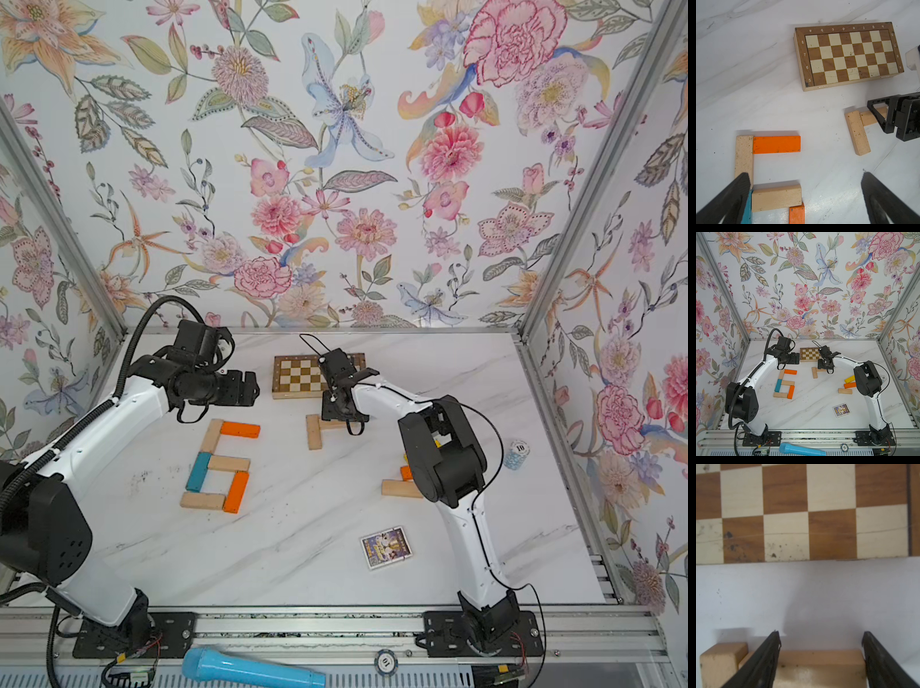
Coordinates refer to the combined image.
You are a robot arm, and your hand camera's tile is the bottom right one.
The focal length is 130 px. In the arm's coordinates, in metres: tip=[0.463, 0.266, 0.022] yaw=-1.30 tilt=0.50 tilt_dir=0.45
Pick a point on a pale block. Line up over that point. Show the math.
Pale block: at (819, 664)
Where the gripper would land: (821, 635)
Error right in the picture ≈ 0.001 m
Error up in the picture ≈ -0.013 m
Picture right, in the arm's axes = (cos(yaw), sin(yaw)) = (cos(-1.30), sin(-1.30)) = (0.267, -0.964)
Picture up, in the arm's axes = (-sin(yaw), cos(yaw)) = (0.964, 0.267)
Move = error right × picture right + error up × picture up = 0.001 × (0.267, -0.964) + (-0.013) × (0.964, 0.267) = (-0.012, -0.004) m
Goal = tip + move = (0.463, 0.266) + (-0.012, -0.004) = (0.451, 0.262) m
Distance to move = √((-0.012)² + (-0.004)²) = 0.013 m
Lined up before moving (within 0.02 m)? 0.013 < 0.02, so yes
